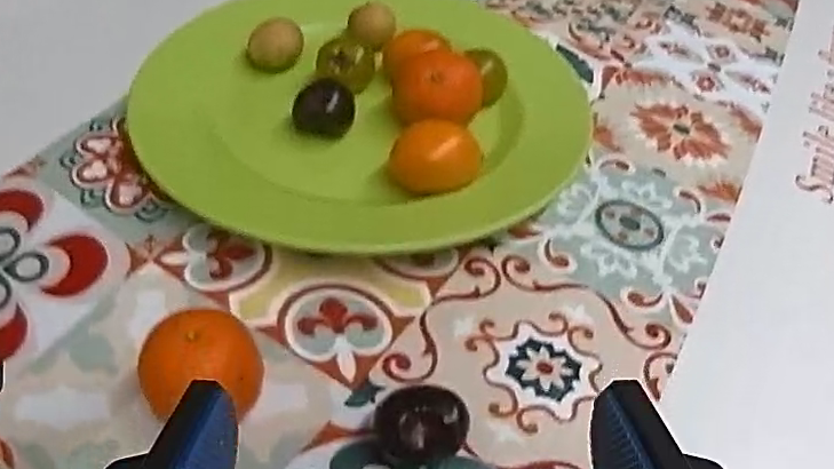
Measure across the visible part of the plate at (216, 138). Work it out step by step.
Physical span ≈ 21.5 cm
Opposite edges: (126, 112), (591, 123)
Span in the image = √((591 - 126)² + (123 - 112)²) = 465 px
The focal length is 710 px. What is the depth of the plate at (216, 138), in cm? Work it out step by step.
Distance = focal length × physical span / span in the image = 710 × 21.5 / 465 = 32.8 cm
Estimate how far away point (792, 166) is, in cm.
34.8
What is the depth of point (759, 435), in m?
0.225
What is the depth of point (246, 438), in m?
0.213
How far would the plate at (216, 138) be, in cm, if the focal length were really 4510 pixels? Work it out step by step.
Distance = focal length × physical span / span in the image = 4510 × 21.5 / 465 = 208.5 cm
